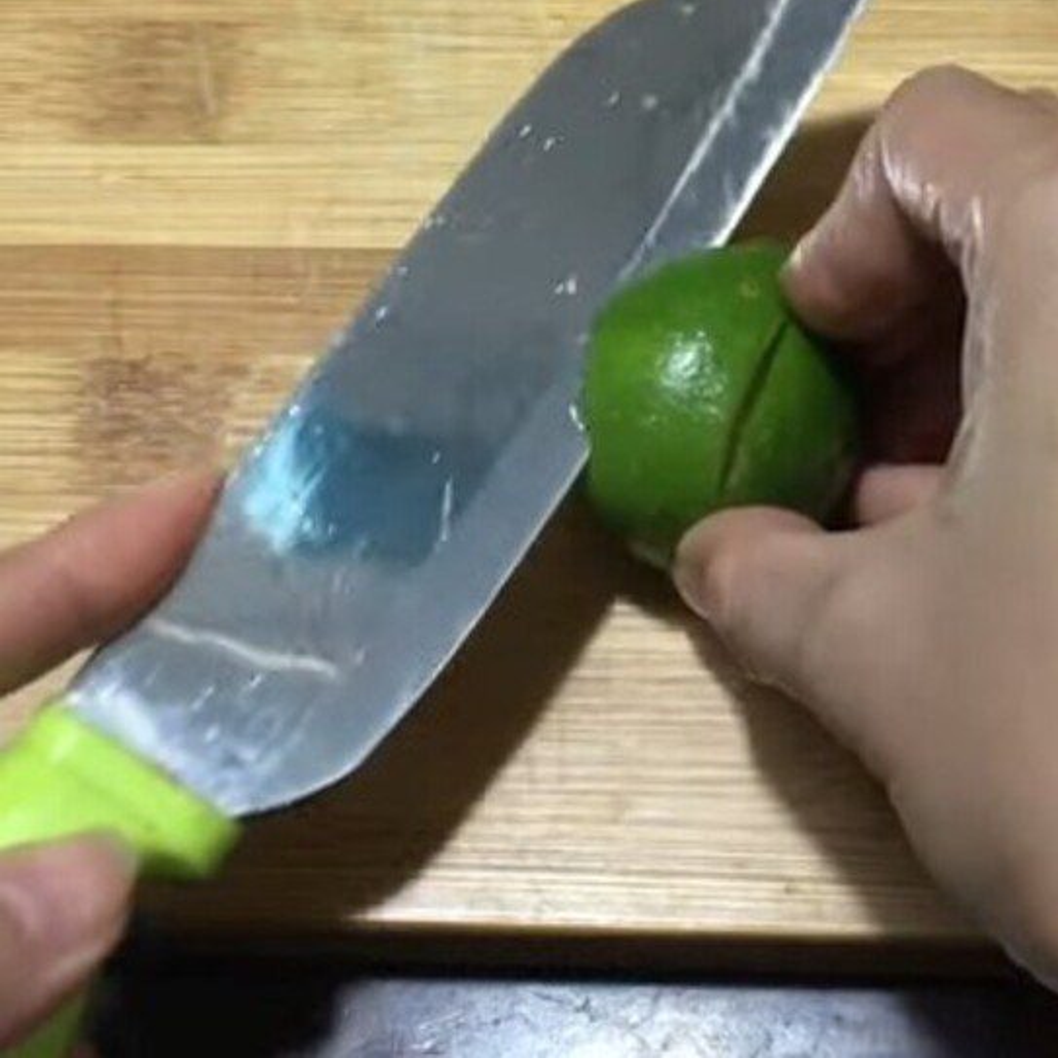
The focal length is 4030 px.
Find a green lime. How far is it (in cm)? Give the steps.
Pixel: (710, 402)
Endpoints: (667, 566), (756, 242)
Apparent size = sqrt((756 - 667)**2 + (566 - 242)**2) = 336 px
Real size ~ 5.0 cm
Depth = focal length * real size / apparent size = 4030 * 5.0 / 336 = 60.0 cm
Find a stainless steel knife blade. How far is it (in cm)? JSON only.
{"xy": [460, 394], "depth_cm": 62.2}
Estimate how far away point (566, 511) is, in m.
0.64
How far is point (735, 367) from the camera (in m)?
0.60
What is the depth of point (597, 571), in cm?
63.6
